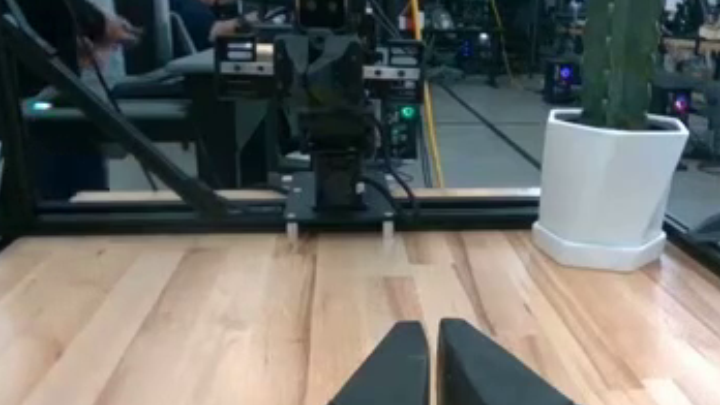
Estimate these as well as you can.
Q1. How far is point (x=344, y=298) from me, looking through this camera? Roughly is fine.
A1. about 595 millimeters

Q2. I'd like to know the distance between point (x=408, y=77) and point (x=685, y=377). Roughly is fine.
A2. about 325 millimeters

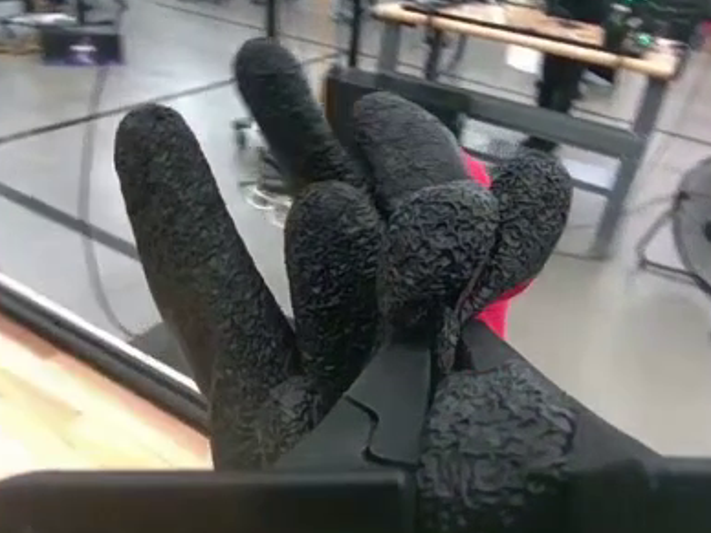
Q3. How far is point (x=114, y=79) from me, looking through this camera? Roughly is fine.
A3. about 4037 millimeters

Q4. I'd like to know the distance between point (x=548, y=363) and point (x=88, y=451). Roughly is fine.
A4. about 1718 millimeters

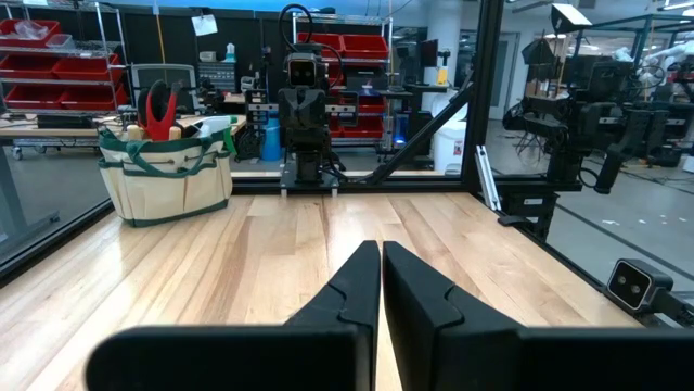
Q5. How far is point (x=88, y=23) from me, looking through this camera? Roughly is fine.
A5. about 4163 millimeters

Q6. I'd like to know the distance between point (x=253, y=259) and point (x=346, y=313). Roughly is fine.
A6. about 455 millimeters

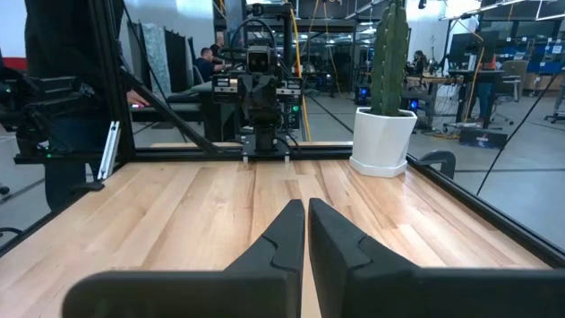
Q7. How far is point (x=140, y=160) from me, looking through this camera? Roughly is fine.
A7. about 752 millimeters

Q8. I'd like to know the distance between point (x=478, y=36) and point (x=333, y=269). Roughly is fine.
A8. about 5241 millimeters

